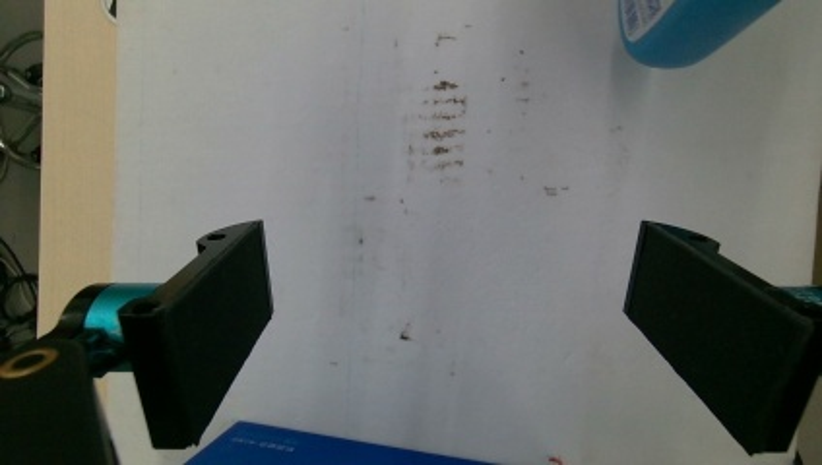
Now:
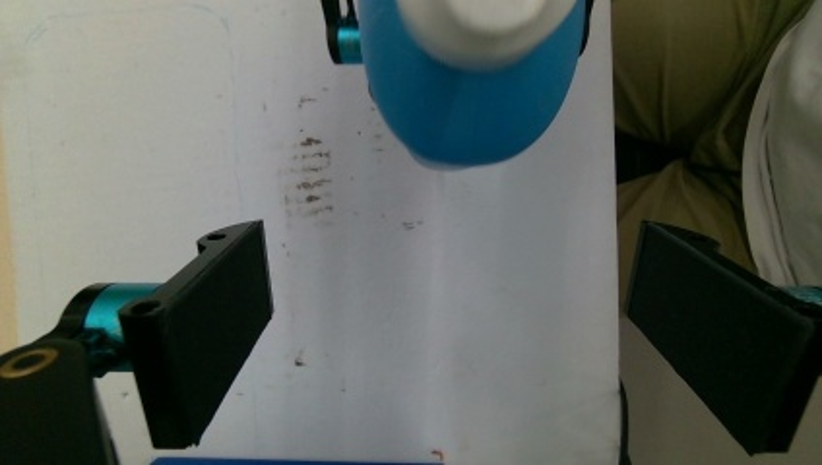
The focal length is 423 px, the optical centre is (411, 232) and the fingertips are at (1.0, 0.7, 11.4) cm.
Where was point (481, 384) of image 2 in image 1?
[620, 386]
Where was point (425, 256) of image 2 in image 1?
[567, 228]
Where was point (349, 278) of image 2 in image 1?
[474, 245]
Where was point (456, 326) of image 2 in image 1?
[597, 314]
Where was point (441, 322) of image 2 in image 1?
[578, 307]
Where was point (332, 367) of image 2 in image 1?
[442, 345]
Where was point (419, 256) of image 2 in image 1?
[560, 228]
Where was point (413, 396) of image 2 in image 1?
[535, 390]
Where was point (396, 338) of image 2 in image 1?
[522, 320]
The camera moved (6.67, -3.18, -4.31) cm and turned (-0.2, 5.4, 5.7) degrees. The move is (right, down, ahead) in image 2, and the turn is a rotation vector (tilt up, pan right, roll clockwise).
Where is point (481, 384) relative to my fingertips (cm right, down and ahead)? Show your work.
Match in image 1: (620, 386)
Lens distortion: small
With the camera's turn undone = (620, 386) rotated by (0.2, -5.4, -5.7) degrees = (586, 359)
Parallax in x = 586 - 481 = 105 px
Pixels from centre = 586 - 411 = 175 px
Depth = (focal length * move right - pixels from centre * move ahead) / parallax = (423 * 6.67 - 175 * (-4.31)) / 105 = (2821.41 - (-754.25)) / 105 = 3575.66 / 105 = 34.1 cm
Right of the camera = (x - centre x) * depth / focal length = (481 - 411) * 34.1 / 423 = 5.6 cm
Down from the camera = (y - centre y) * depth / focal length = (384 - 232) * 34.1 / 423 = 12.3 cm
Offset = (right, down, depth) - fingertips = (5.6, 12.3, 34.1) - (1.0, 0.7, 11.4) = (4.6, 11.6, 22.7) cm
Is that point where the fingertips would close? no
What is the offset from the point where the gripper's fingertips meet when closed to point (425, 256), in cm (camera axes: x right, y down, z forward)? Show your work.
Match in image 1: (567, 228)
Lens distortion: small
With the camera's turn undone = (567, 228) rotated by (0.2, -5.4, -5.7) degrees = (522, 214)
Parallax in x = 522 - 425 = 97 px
Pixels from centre = 522 - 411 = 111 px
Depth = (focal length * move right - pixels from centre * move ahead) / parallax = (423 * 6.67 - 111 * (-4.31)) / 97 = (2821.41 - (-478.41)) / 97 = 3299.82 / 97 = 34.0 cm
Right of the camera = (x - centre x) * depth / focal length = (425 - 411) * 34.0 / 423 = 1.1 cm
Down from the camera = (y - centre y) * depth / focal length = (256 - 232) * 34.0 / 423 = 1.9 cm
Offset = (right, down, depth) - fingertips = (1.1, 1.9, 34.0) - (1.0, 0.7, 11.4) = (0.1, 1.2, 22.6) cm
Is that point where the fingertips would close? no
